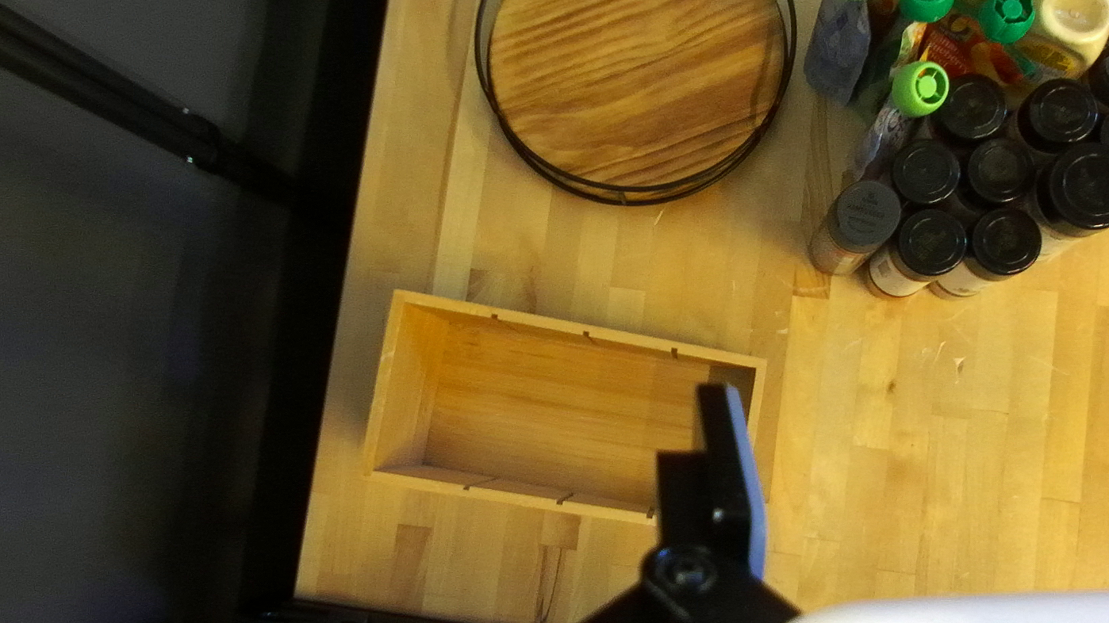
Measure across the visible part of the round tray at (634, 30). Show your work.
Real size: about 24.9 cm
Opposite edges: (475, 58), (793, 58)
Size in pixels = 793 - 475 = 318 px
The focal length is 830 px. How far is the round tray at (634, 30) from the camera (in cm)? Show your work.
Distance from the camera = focal length * real size / size in pixels = 830 * 24.9 / 318 = 65.0 cm
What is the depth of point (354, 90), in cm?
96.1
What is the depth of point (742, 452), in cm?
12.4
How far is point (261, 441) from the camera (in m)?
0.836
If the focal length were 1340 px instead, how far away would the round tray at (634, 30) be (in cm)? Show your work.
Distance from the camera = focal length * real size / size in pixels = 1340 * 24.9 / 318 = 104.9 cm
